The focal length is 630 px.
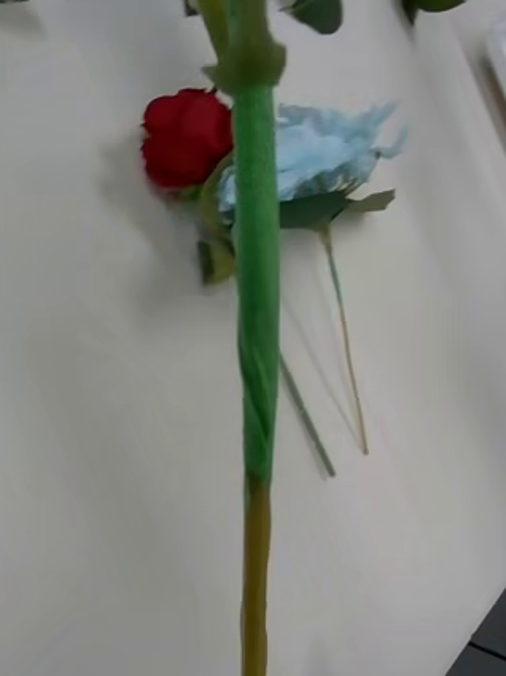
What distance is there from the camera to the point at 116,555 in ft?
1.269

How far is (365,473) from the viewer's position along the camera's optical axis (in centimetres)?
53.5

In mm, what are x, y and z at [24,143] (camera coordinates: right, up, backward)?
(-149, 126, -420)

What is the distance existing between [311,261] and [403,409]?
16.4cm

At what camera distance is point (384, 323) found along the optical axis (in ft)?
1.958

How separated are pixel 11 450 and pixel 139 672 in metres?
0.162

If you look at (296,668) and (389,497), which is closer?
(296,668)

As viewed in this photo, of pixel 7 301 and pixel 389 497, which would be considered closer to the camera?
pixel 7 301

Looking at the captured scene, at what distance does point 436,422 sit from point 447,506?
0.271ft

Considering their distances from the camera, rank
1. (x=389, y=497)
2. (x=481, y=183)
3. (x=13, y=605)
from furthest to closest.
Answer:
(x=481, y=183) > (x=389, y=497) > (x=13, y=605)

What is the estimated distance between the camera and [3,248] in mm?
394

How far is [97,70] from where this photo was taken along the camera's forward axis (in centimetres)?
47.0

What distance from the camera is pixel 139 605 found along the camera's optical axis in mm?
387

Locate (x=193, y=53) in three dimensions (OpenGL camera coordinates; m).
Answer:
(-0.049, 0.231, -0.530)

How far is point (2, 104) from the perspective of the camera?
1.369 feet

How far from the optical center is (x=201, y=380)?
0.457 metres

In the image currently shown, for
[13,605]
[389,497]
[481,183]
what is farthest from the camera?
[481,183]

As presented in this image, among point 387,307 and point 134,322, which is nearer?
point 134,322

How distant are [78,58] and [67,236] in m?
0.137

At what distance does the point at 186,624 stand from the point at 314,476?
157 mm

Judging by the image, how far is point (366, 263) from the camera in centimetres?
60.1

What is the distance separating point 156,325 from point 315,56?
34.4 centimetres

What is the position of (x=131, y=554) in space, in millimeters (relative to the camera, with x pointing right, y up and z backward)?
(-79, -140, -392)
